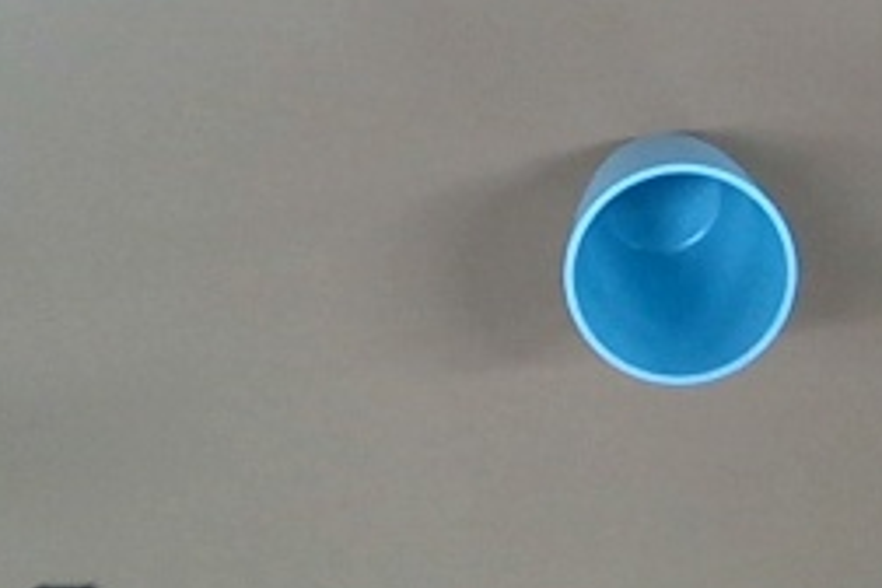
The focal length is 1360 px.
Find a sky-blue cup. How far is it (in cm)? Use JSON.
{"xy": [677, 253], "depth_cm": 55.6}
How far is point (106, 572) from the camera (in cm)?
59.4
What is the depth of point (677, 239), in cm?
55.9
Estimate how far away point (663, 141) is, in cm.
54.2
